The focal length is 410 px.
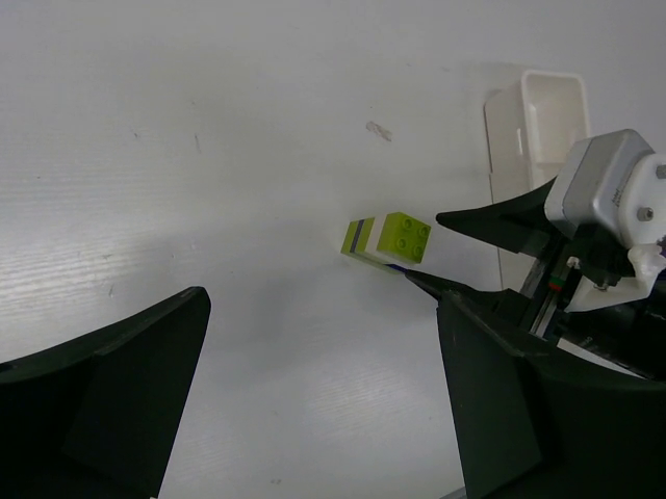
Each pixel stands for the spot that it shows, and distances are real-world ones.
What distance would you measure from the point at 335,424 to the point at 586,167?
0.302 metres

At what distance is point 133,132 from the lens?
0.312 meters

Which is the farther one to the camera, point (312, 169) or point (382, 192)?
point (382, 192)

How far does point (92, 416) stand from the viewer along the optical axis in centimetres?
8.1

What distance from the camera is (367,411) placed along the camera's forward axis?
15.29 inches

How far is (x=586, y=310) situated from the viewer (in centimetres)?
19.6

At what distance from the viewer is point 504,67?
47.6 cm

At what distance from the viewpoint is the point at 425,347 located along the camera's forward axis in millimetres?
418

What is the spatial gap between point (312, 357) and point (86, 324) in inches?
7.13

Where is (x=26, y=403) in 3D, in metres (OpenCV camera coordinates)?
(-0.048, 0.024, 0.064)

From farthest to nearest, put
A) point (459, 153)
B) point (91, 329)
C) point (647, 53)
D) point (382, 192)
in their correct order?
point (647, 53) > point (459, 153) > point (382, 192) > point (91, 329)

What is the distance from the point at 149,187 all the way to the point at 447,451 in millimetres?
386

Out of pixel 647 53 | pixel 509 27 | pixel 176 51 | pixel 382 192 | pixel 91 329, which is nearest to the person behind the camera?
pixel 91 329

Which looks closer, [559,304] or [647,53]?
[559,304]

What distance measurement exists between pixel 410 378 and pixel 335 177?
21.3cm

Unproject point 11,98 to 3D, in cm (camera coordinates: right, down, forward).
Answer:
(-22.3, -10.8, 28.1)

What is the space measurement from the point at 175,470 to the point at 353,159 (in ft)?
1.001

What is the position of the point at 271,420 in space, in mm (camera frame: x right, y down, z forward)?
(-53, 144, 350)

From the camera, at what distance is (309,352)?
36.6cm

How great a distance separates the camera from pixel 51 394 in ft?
0.226

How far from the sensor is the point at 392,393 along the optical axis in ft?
1.314

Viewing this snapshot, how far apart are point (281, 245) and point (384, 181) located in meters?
0.124
